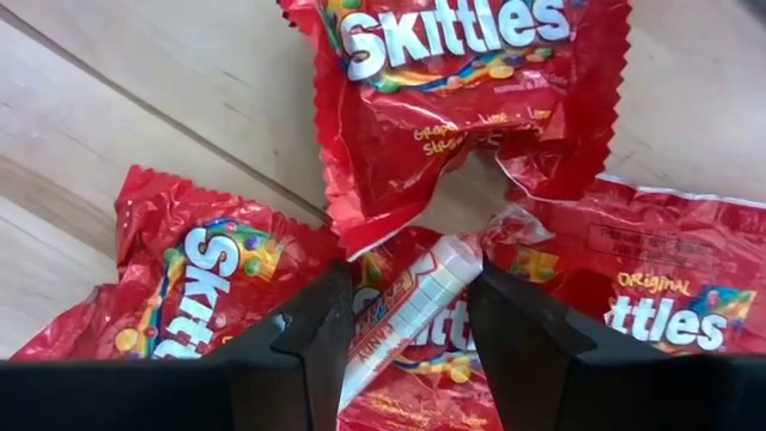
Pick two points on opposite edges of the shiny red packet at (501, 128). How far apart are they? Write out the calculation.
Physical size: about 6.4 cm
Opposite edges: (317, 128), (611, 128)
Size in the image = 611 - 317 = 294 px
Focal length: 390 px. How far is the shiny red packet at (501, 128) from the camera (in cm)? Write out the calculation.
Distance = focal length * physical size / size in the image = 390 * 6.4 / 294 = 8.5 cm
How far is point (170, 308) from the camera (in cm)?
10.0
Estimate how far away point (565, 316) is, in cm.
7.2
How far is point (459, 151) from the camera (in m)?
0.088
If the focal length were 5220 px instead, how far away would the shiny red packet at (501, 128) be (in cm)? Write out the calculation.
Distance = focal length * physical size / size in the image = 5220 * 6.4 / 294 = 113.6 cm
